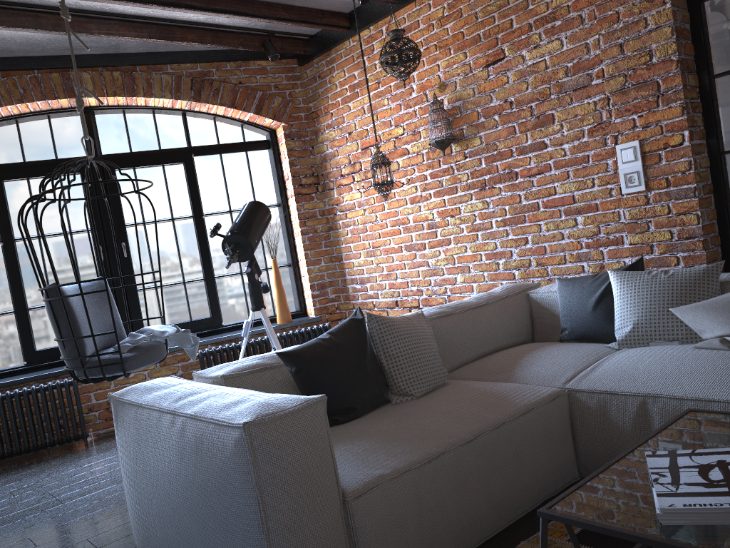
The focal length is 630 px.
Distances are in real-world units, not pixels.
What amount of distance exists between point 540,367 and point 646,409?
1.82 feet

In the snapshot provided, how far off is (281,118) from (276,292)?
55.5 inches

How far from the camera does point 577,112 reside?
344 cm

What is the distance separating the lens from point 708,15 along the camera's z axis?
3069 mm

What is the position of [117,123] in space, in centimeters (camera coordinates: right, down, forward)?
(-1566, -982, 4007)

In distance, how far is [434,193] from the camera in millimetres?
4326

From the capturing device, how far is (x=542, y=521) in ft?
4.42

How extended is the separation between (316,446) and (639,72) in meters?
2.58

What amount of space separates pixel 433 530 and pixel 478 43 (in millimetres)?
2984

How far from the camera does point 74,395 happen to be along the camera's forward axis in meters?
4.54

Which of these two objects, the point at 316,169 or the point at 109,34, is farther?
the point at 316,169

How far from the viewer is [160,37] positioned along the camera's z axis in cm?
423

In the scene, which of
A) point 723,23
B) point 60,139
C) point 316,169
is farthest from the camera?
point 60,139

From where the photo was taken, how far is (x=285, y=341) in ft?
16.2

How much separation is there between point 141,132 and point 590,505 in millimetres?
43038

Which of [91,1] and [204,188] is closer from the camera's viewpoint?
[91,1]

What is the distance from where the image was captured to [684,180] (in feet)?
10.1

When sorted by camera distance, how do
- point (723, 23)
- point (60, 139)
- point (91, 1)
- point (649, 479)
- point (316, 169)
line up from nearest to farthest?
1. point (649, 479)
2. point (723, 23)
3. point (91, 1)
4. point (316, 169)
5. point (60, 139)

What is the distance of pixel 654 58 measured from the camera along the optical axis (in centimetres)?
310

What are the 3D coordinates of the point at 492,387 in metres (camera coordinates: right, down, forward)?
(0.51, 0.44, 2.52)

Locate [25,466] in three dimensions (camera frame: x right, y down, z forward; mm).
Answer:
(-2171, 1202, 4041)

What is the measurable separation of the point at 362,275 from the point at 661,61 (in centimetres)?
267

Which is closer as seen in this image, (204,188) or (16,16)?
(16,16)
